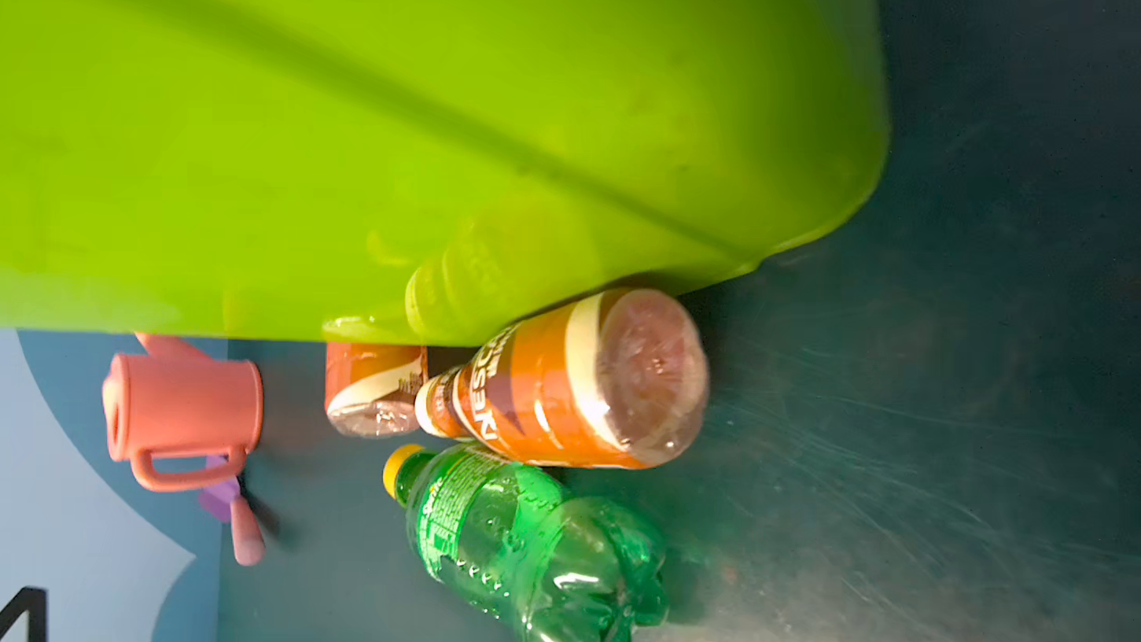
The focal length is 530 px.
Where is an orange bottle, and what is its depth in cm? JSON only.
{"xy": [560, 389], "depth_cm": 17.0}
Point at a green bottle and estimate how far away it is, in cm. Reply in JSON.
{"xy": [520, 555], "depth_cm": 19.2}
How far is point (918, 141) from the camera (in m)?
0.159
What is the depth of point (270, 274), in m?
0.135
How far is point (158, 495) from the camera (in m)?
0.652
